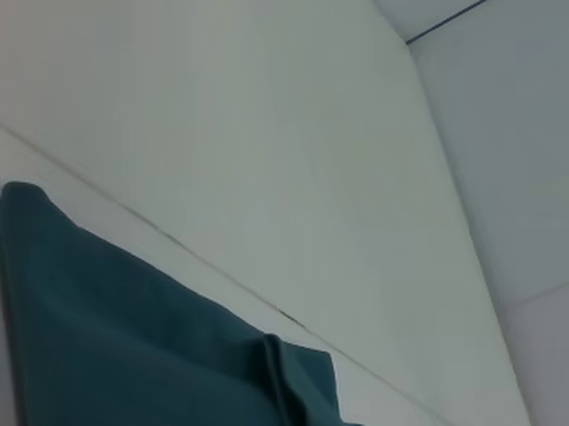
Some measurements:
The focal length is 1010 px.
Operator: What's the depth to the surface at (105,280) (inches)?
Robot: roughly 16.9 inches
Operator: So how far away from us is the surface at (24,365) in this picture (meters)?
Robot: roughly 0.355 meters
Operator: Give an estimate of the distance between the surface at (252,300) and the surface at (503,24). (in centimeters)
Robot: roughly 72.1 centimeters
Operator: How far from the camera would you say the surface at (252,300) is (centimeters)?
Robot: roughly 55.0 centimeters
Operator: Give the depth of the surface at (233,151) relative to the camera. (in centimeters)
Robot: roughly 61.6 centimeters
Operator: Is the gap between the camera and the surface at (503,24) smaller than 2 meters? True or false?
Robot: true
